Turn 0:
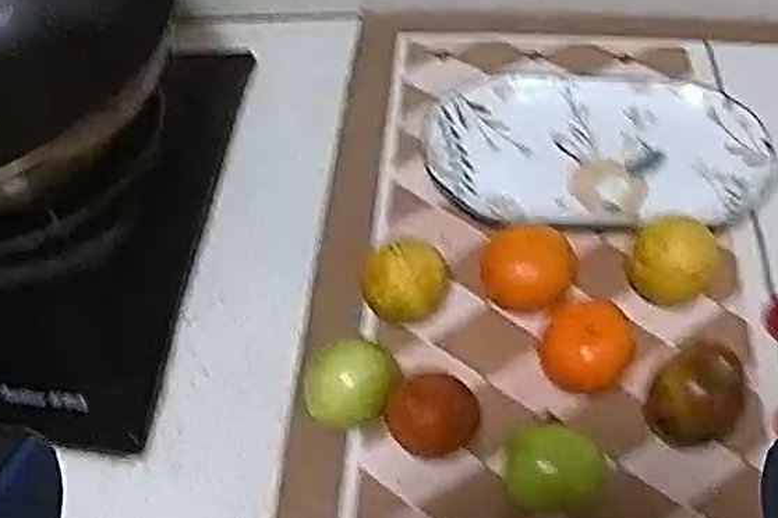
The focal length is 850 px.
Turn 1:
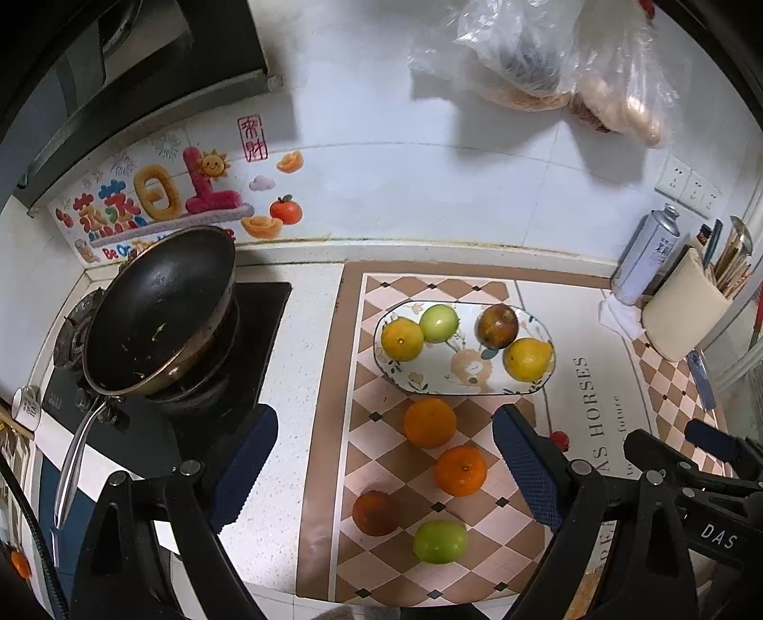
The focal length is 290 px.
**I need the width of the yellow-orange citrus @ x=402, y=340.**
It's about 57 mm across.

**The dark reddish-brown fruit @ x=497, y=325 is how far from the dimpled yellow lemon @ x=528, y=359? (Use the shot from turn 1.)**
65 mm

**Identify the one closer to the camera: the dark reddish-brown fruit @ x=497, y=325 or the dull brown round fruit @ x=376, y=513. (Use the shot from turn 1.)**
The closer one is the dull brown round fruit.

